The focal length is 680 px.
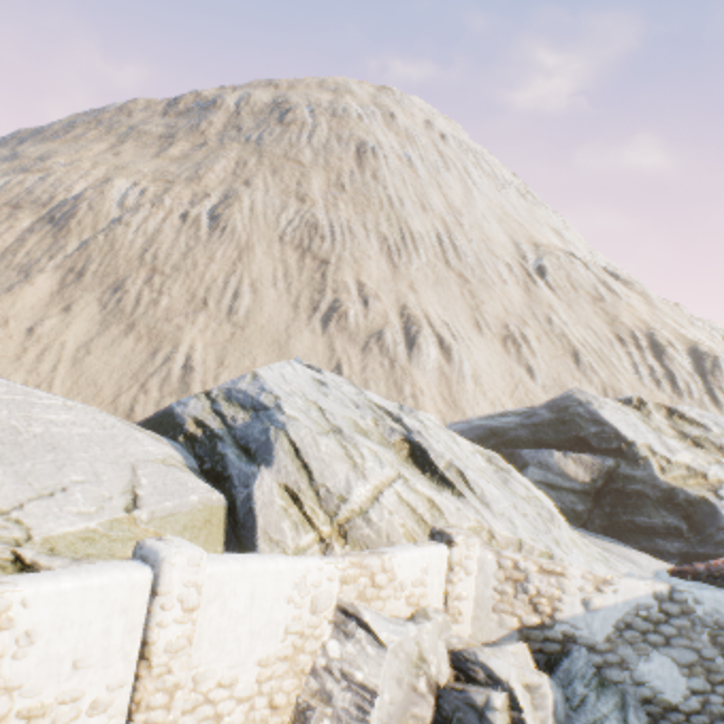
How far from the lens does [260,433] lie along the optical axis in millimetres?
13976

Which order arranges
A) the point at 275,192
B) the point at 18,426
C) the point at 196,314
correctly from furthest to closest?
the point at 275,192 → the point at 196,314 → the point at 18,426

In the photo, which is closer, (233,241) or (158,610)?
(158,610)

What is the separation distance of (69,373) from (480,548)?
109 ft

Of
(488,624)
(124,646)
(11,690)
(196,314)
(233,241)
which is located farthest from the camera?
(233,241)

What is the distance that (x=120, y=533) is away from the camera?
10972 millimetres

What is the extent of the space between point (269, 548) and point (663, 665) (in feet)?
24.1

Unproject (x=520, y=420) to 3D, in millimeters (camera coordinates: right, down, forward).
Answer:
(6406, 2193, 30051)

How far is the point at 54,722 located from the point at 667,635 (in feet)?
35.5

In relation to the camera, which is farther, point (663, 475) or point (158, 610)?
point (663, 475)

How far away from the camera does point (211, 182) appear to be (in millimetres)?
62715

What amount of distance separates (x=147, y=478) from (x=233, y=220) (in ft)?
153

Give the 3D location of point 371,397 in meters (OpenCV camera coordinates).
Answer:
(0.19, 0.96, 21.81)

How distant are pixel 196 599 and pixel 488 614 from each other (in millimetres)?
6721

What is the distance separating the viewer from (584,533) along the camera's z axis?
25942 millimetres

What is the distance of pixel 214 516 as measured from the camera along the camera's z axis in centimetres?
1317

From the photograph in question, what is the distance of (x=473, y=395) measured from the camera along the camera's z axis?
152 feet

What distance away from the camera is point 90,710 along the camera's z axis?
7.76 m

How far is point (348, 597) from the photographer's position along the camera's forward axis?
36.4 feet

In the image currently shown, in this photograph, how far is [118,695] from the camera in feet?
26.3

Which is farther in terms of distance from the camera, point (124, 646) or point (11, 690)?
point (124, 646)

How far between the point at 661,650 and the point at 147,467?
32.3ft

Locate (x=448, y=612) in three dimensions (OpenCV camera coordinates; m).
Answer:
(1.42, 4.30, 13.17)
